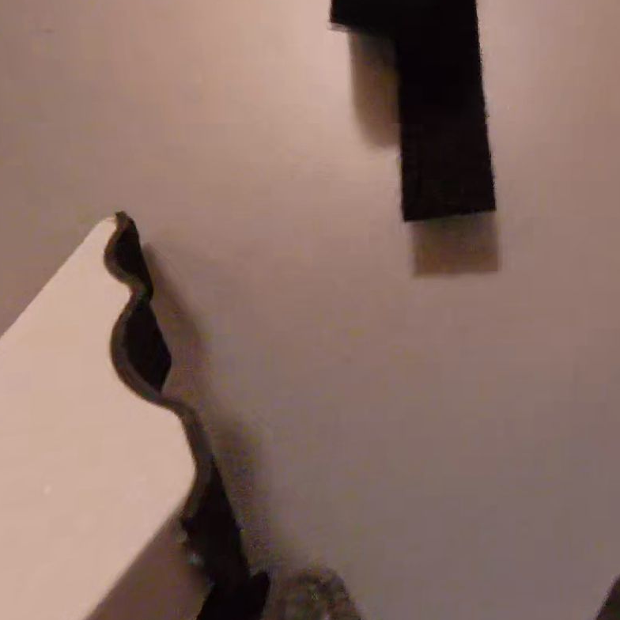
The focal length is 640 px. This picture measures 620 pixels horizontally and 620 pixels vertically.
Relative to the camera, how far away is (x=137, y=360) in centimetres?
10.4

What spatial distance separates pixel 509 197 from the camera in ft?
0.472

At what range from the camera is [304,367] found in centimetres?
15.1

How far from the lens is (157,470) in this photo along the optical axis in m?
0.079

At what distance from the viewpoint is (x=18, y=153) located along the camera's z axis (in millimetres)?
171

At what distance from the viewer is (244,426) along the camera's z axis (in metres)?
0.152

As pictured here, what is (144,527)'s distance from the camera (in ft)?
0.242

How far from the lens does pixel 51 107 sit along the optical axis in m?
0.171

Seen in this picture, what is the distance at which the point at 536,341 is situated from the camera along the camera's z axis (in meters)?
0.139
